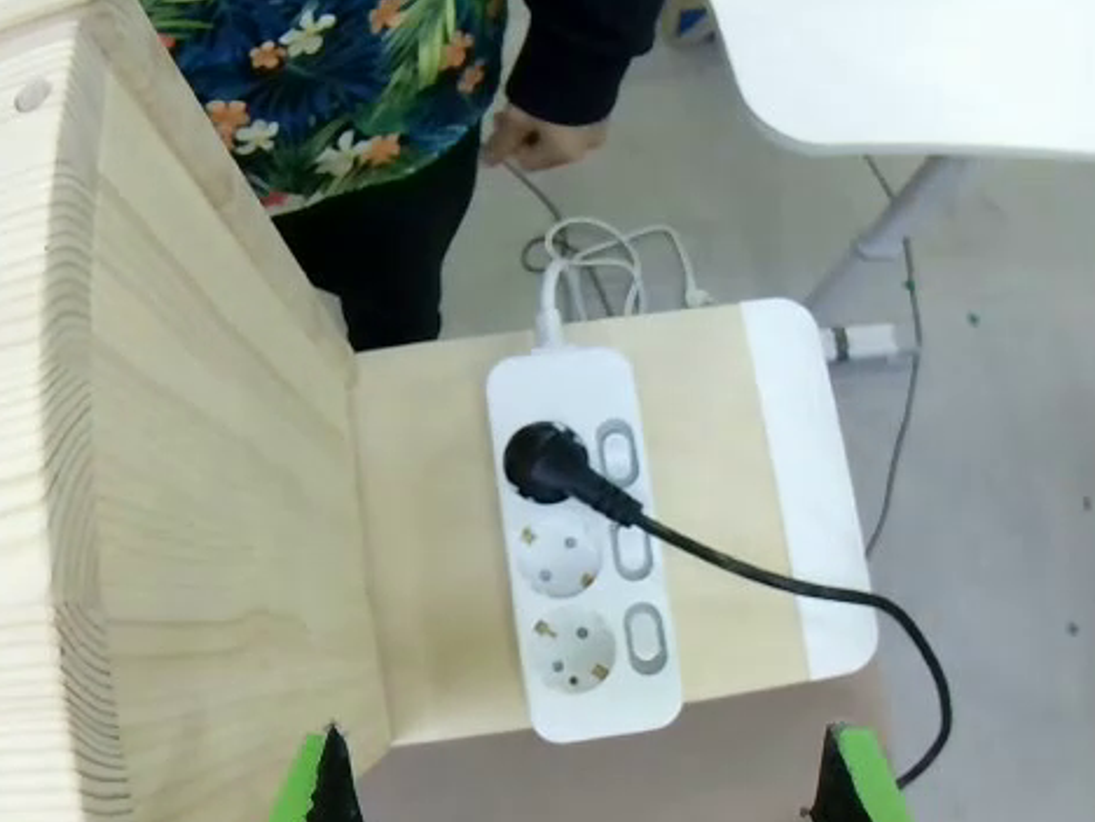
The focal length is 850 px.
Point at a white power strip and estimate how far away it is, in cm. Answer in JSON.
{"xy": [597, 638], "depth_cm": 37.0}
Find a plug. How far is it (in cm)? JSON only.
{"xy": [546, 460], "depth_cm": 37.3}
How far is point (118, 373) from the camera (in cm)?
15.2
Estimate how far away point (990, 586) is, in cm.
139.4
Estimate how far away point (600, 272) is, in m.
1.425
